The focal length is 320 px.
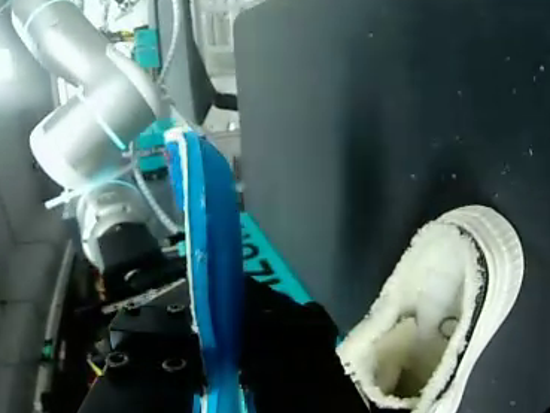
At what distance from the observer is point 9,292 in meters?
2.713

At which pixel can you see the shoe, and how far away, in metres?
(431, 324), 0.219 metres

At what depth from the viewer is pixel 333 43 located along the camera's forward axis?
0.279 metres

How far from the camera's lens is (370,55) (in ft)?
0.781

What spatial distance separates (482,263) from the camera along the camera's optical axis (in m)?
0.140

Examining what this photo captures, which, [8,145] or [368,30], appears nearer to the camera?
[368,30]

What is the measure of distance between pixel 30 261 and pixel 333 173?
14.898 feet

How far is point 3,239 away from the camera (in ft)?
9.516

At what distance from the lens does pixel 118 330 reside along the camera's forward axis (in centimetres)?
7.7

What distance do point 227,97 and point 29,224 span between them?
436.0 centimetres

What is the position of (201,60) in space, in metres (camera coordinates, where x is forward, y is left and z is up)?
(1.055, 0.260, 0.540)

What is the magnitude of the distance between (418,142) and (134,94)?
0.298m

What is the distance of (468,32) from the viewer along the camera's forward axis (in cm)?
14.6

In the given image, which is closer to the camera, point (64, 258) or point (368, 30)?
point (368, 30)

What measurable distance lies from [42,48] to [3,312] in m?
3.828

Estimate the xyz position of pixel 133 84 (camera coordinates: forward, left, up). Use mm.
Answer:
(315, 160, 139)

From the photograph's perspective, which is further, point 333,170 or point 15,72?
point 15,72

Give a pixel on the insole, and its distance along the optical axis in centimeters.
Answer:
(207, 291), 8.4 centimeters

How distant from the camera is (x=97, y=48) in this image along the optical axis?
29.9 cm
